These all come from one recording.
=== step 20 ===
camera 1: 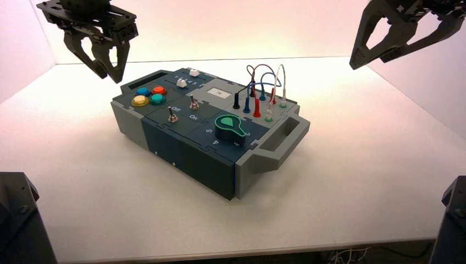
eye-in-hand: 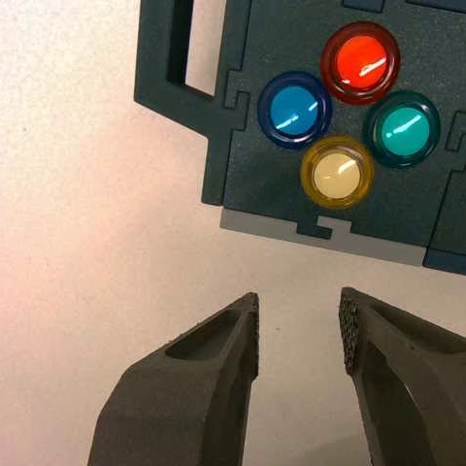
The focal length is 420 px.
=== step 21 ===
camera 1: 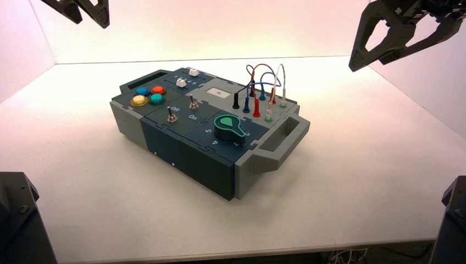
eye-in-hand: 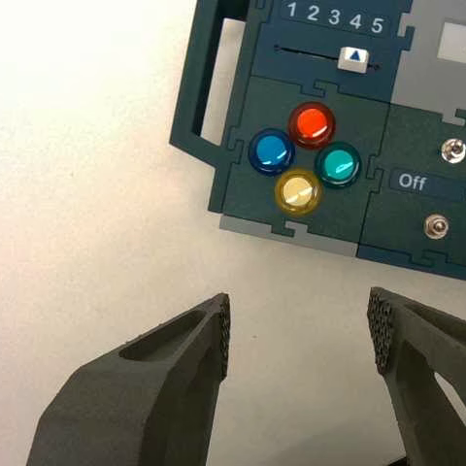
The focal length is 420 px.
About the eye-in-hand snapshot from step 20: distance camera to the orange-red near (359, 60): 16.7 cm.
